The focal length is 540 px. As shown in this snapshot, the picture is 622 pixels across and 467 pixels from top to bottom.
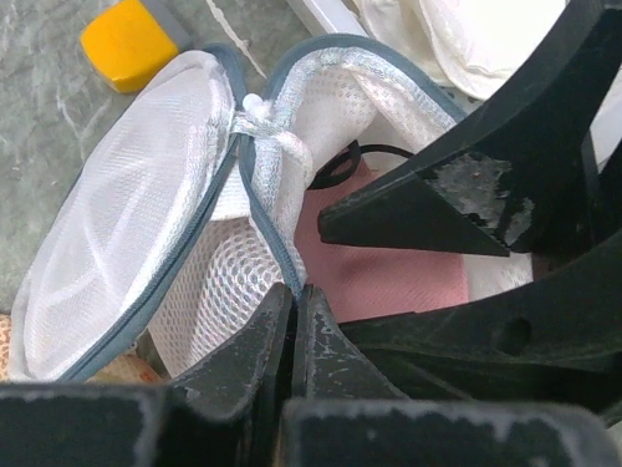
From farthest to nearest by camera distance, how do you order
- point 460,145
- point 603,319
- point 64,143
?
point 64,143
point 460,145
point 603,319

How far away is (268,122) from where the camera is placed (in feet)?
0.580

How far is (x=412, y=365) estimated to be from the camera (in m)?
0.149

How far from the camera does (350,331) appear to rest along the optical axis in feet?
0.507

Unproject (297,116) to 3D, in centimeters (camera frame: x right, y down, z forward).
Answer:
(-0.5, -4.2, 19.2)

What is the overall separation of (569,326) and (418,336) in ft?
0.135

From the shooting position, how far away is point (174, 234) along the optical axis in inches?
6.49

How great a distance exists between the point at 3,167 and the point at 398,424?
1.052 ft

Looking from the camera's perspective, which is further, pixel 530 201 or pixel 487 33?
pixel 487 33

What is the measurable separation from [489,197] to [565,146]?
0.028 m

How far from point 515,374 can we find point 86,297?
141mm

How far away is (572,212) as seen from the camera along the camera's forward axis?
6.25 inches

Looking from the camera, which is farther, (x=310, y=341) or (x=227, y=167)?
(x=227, y=167)

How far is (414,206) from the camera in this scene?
177mm

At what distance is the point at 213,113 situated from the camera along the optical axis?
173 millimetres

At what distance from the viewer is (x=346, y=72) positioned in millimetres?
214

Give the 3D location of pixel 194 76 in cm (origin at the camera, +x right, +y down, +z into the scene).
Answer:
(-4.2, -5.7, 19.6)

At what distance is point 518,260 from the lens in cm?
20.1

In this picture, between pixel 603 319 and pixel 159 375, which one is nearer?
pixel 603 319

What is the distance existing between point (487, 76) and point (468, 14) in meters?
0.039

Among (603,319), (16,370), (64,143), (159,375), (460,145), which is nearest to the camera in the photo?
(603,319)

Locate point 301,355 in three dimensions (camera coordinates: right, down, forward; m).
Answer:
(-0.002, 0.021, 0.094)
